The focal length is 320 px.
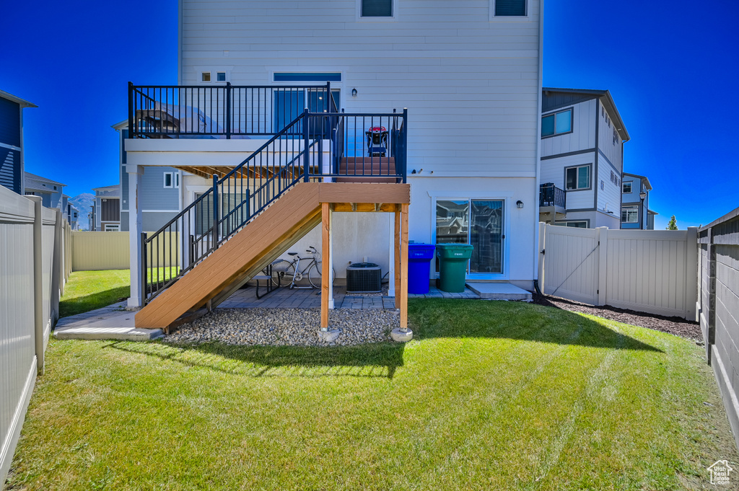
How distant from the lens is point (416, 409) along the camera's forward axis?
268 centimetres

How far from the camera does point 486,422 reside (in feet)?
8.18

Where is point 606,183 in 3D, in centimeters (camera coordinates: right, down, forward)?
(1128, -295, 1507)

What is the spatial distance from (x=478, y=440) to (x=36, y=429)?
3220 mm

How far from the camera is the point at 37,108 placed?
51.7ft

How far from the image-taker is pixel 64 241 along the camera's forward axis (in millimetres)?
9789

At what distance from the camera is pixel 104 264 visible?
480 inches

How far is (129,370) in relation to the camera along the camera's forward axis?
3.34 meters

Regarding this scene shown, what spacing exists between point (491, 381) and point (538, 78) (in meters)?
7.83

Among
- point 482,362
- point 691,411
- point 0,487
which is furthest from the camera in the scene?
point 482,362

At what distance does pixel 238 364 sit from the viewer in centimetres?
358

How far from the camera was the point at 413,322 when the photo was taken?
498 centimetres

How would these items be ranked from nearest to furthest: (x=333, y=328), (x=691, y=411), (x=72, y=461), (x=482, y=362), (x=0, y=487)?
1. (x=0, y=487)
2. (x=72, y=461)
3. (x=691, y=411)
4. (x=482, y=362)
5. (x=333, y=328)

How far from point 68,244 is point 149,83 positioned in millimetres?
8354

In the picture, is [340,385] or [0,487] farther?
[340,385]

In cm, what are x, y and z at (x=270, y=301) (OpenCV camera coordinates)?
(-198, 111, 633)

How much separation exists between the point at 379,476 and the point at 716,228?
441 centimetres

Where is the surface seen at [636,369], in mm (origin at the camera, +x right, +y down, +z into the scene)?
(2892, 1346, 3436)

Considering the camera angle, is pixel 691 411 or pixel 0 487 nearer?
pixel 0 487

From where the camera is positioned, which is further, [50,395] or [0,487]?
[50,395]

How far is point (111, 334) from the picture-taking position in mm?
4262

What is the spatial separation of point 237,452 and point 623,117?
2109cm

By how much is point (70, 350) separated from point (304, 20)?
27.0 feet
